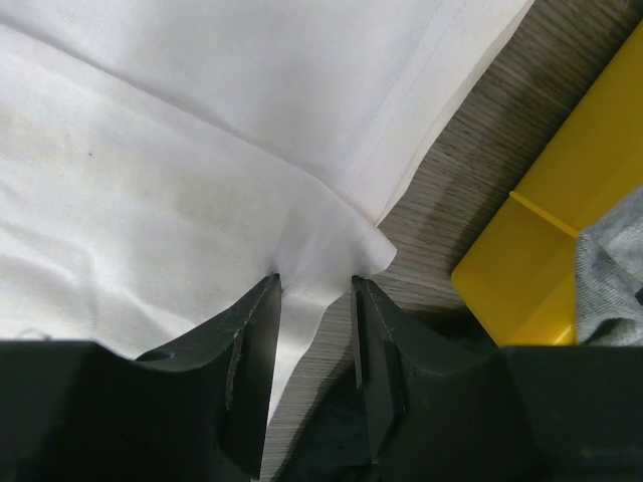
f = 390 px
Of the white cloth seen at 199,146 and the grey garment seen at 610,245, the object located farther from the end-effector's fingertips is the grey garment.
The way the white cloth seen at 199,146 must go, vertically in the frame, to land at the yellow bin seen at 514,276 is down.
the yellow bin seen at 514,276 is the destination; in depth from the camera, the grey garment seen at 610,245 goes farther
In image coordinates, the gripper lies on the following side of the yellow bin seen at 514,276: left.
